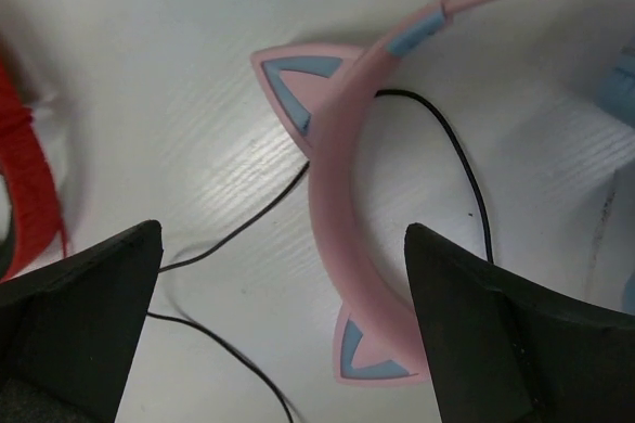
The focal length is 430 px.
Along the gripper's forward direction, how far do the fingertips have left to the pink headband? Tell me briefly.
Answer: Looks like 6 cm.
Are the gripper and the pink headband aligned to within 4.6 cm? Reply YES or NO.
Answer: YES
